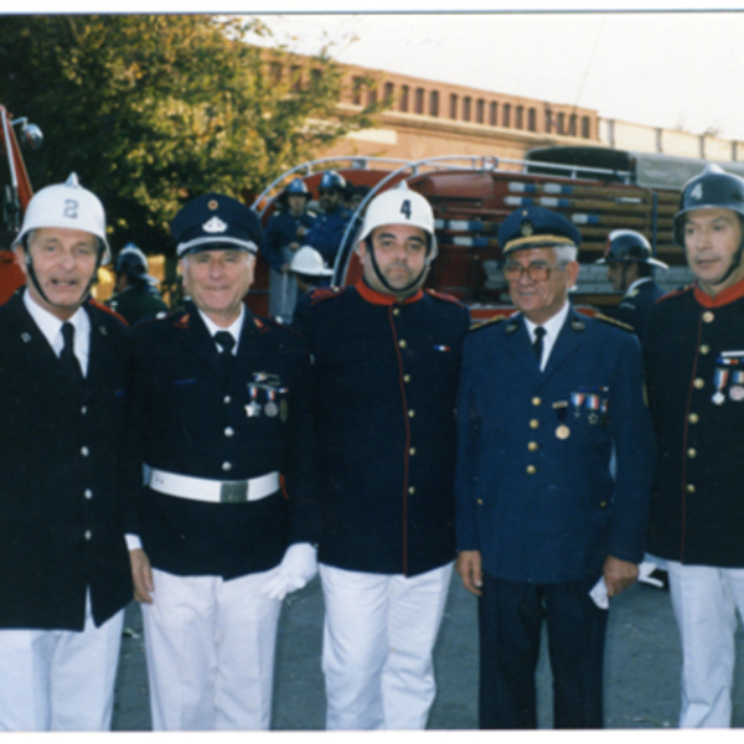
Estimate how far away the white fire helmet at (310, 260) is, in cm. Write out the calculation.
Endpoints: (289, 269), (332, 269)
Actual size ≈ 37.8 cm
Size in pixels = 332 − 289 = 43 px
Focal length ≈ 870 px
Depth = focal length × actual size / size in pixels = 870 × 37.8 / 43 = 764.8 cm
